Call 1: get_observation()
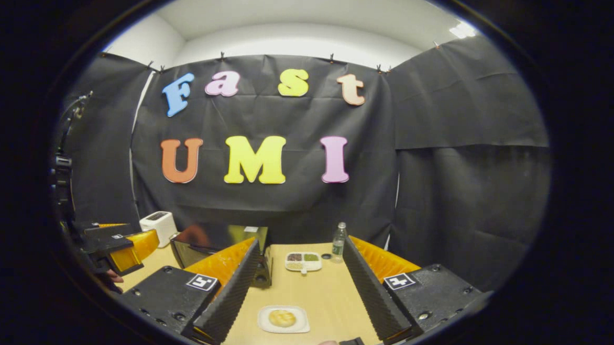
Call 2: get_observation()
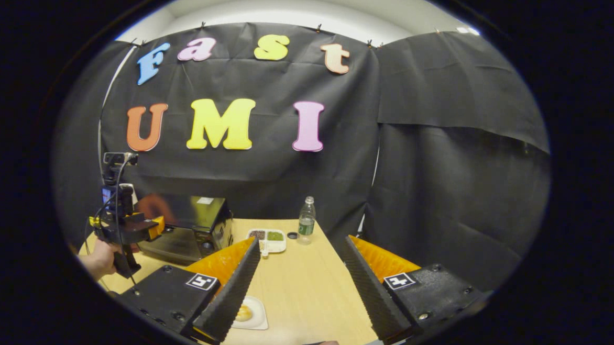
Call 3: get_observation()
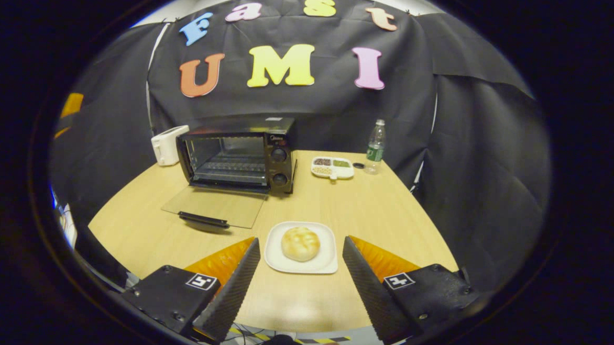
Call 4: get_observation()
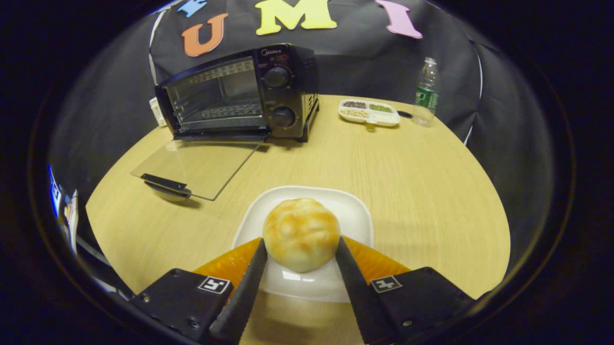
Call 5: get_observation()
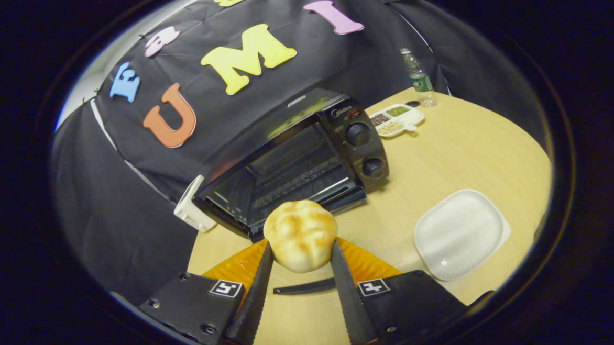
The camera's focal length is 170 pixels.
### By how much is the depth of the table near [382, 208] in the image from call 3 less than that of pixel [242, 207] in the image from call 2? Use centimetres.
41.0 cm

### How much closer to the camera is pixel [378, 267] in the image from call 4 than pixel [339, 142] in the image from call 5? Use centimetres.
15.8 cm

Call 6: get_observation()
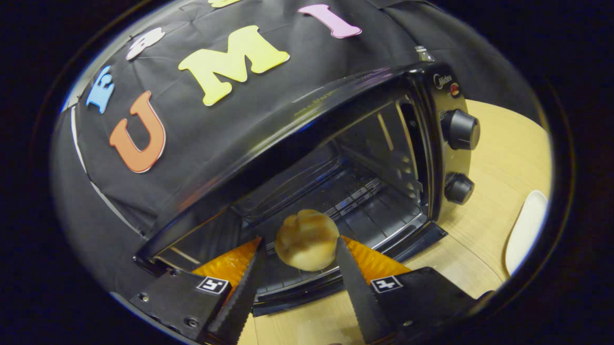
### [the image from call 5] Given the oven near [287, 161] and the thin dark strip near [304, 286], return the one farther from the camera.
The oven

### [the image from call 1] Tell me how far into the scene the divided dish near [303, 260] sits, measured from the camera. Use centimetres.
Roughly 63.4 cm

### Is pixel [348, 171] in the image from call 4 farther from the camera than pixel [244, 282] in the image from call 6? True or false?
True

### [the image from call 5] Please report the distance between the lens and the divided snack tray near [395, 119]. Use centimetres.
Roughly 42.4 cm

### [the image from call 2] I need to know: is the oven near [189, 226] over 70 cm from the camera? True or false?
False

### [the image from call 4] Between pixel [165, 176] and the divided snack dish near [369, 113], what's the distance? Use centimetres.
Roughly 49.5 cm

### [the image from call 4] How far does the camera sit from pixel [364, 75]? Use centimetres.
Roughly 54.9 cm

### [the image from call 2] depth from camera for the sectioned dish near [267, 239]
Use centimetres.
Roughly 58.4 cm

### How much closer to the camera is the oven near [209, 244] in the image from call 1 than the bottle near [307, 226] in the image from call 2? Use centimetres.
16.5 cm

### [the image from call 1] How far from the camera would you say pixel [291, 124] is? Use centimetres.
Roughly 96.8 cm

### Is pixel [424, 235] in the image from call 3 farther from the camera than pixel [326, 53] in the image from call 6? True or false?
False

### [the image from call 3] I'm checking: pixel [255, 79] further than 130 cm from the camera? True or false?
False

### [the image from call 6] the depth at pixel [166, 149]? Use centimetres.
Roughly 43.5 cm

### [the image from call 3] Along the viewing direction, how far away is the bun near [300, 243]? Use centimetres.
Roughly 27.6 cm

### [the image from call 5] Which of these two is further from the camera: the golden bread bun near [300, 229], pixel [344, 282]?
The golden bread bun near [300, 229]

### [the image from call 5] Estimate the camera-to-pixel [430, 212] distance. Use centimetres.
Roughly 21.3 cm

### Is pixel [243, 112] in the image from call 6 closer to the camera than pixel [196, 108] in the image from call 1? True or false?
True

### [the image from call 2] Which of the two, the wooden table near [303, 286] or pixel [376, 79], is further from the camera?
Pixel [376, 79]

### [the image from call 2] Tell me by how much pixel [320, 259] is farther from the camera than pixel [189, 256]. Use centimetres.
Roughly 16.2 cm

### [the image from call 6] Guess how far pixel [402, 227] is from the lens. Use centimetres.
Roughly 16.7 cm

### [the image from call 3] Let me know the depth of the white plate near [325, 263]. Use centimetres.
Roughly 27.1 cm

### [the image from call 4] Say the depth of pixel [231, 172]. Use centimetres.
Roughly 25.3 cm

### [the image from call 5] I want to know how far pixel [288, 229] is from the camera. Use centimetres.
Roughly 12.7 cm

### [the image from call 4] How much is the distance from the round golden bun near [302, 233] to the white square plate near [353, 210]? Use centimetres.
Roughly 8.7 cm

